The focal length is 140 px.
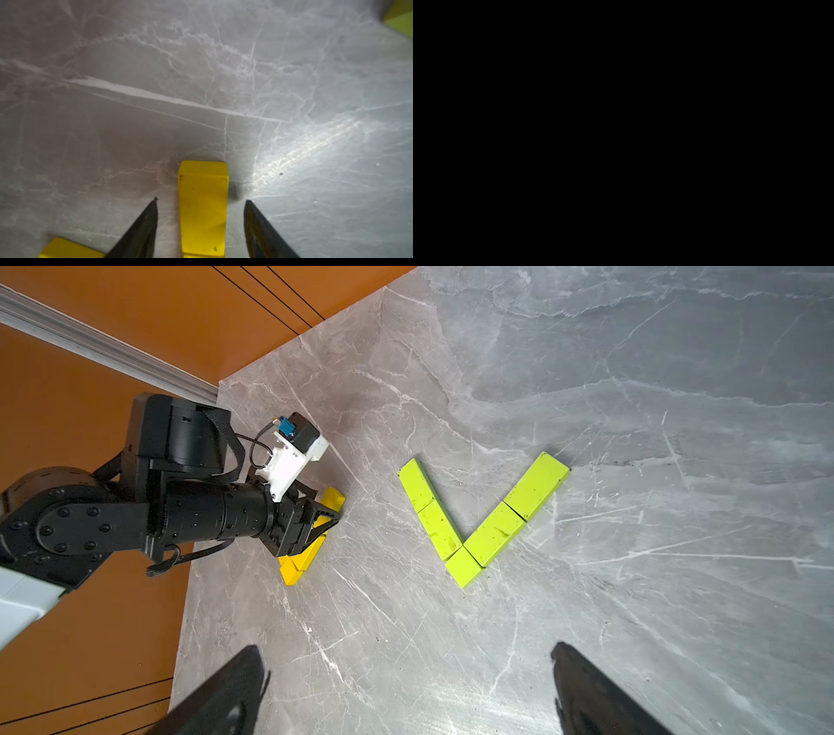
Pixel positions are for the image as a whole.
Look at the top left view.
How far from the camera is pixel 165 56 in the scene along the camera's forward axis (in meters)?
0.082

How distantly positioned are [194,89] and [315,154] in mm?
83

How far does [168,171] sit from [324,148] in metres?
0.100

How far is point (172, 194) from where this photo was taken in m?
0.107

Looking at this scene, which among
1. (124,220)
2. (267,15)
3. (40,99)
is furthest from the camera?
(124,220)

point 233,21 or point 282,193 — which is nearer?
point 233,21

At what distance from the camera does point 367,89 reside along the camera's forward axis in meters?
0.077

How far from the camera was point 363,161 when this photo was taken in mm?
88

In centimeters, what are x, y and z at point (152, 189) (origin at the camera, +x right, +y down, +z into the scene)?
(-3.7, 4.4, 10.8)

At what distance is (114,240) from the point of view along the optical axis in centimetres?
12.5

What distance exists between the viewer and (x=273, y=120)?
86mm

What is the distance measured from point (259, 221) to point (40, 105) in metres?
0.152

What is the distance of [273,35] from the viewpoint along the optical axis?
0.244 feet

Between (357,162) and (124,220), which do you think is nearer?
(357,162)

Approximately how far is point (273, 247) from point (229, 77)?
79mm

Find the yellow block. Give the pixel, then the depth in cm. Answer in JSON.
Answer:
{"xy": [202, 207], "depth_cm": 8.9}

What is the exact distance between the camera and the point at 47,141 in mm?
104

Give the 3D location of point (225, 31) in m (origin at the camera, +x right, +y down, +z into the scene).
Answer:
(0.012, -0.047, 0.076)
